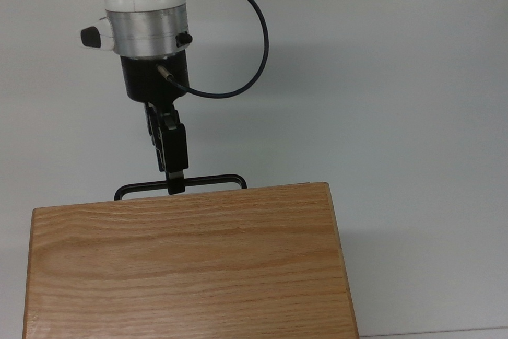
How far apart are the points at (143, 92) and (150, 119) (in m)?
0.041
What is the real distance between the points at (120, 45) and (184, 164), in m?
0.150
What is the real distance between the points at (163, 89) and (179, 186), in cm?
12.3
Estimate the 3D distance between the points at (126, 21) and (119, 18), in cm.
1.0
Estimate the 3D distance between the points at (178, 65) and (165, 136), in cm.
8.3
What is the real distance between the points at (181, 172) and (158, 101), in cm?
9.6
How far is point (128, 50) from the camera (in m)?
0.501
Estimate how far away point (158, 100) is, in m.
0.529
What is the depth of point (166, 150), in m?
0.525
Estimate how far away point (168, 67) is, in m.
0.518
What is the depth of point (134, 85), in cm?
52.7
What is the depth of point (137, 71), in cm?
51.6
